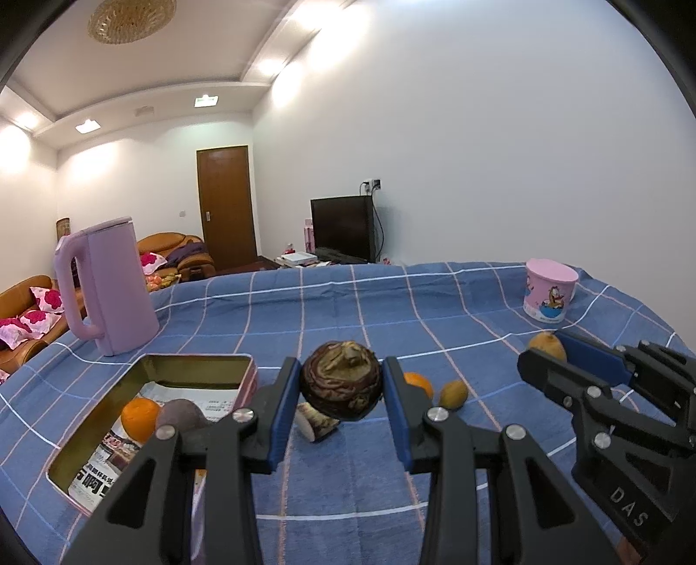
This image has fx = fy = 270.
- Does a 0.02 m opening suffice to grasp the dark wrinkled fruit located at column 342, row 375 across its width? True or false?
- False.
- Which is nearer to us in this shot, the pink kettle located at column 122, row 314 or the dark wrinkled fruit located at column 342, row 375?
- The dark wrinkled fruit.
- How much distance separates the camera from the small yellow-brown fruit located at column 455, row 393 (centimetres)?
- About 21.1 cm.
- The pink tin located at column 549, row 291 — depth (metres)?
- About 0.321 m.
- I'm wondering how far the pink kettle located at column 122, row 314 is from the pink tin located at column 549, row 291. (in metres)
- About 0.681 m.
